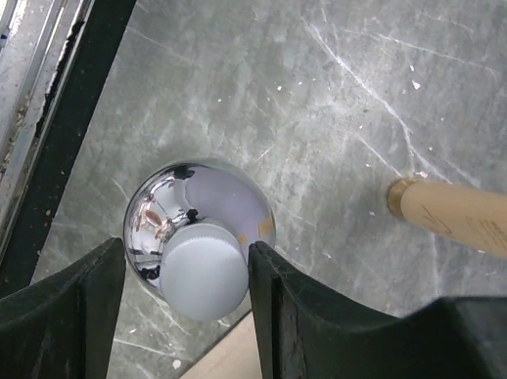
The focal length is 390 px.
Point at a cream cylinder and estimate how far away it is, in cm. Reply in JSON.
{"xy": [460, 213], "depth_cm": 21.5}
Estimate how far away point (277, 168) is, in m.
0.290
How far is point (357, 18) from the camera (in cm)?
27.3
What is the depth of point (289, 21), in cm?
27.2
